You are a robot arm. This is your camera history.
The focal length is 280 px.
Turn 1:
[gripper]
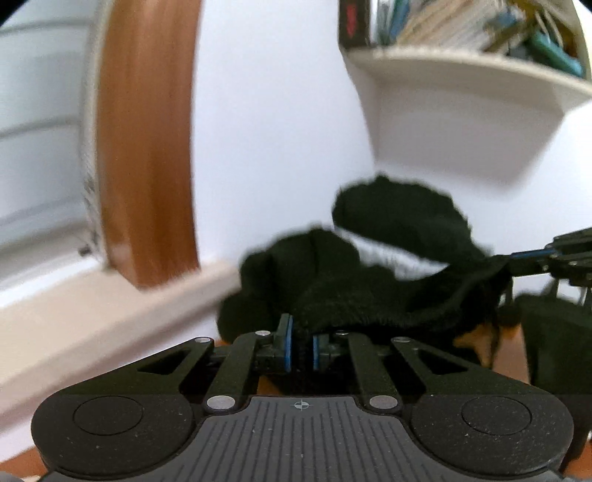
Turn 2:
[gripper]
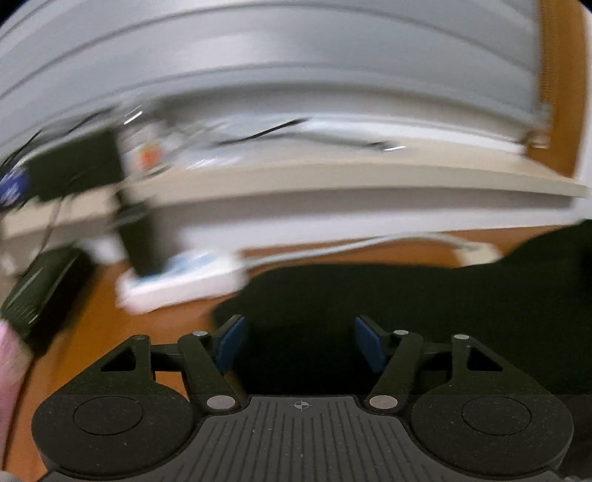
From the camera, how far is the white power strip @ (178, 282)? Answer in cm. 23.7 cm
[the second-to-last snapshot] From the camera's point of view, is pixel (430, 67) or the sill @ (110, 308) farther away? pixel (430, 67)
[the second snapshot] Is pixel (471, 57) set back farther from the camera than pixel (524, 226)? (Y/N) N
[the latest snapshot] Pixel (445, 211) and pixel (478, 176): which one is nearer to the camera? pixel (478, 176)
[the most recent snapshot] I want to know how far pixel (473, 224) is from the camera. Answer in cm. 37.3 cm
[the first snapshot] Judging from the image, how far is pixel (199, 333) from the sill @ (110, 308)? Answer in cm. 14.9 cm
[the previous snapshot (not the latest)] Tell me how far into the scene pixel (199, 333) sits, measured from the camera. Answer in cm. 33.0 cm
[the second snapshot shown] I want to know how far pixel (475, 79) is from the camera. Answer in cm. 30.6 cm
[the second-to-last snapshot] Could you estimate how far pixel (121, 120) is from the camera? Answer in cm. 18.3 cm
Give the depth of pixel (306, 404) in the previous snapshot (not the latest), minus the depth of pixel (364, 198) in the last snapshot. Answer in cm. -26.1 cm
